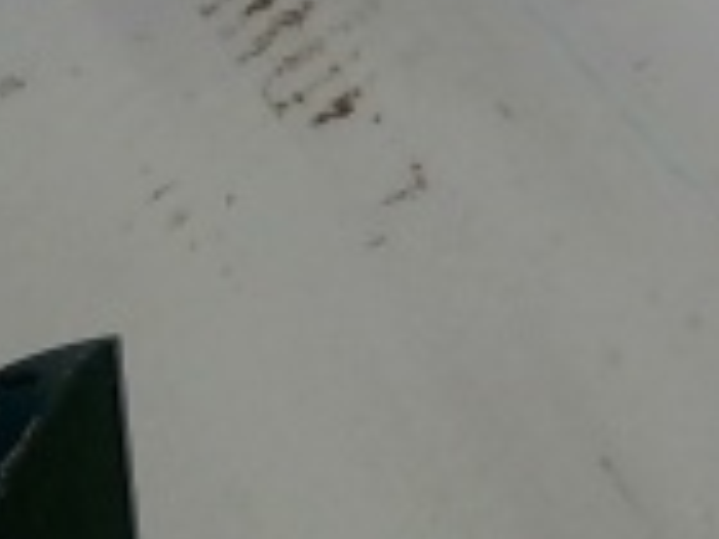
point (295, 479) camera range (centimeters) = 28
distance from point (166, 402) to point (136, 423) (centimeters) = 1
dist point (141, 341) to point (392, 53) (centimeters) = 11
range point (290, 336) to point (295, 479) (centimeters) = 4
point (392, 53) depth (centimeters) = 33
depth of point (695, 197) (centimeters) = 29
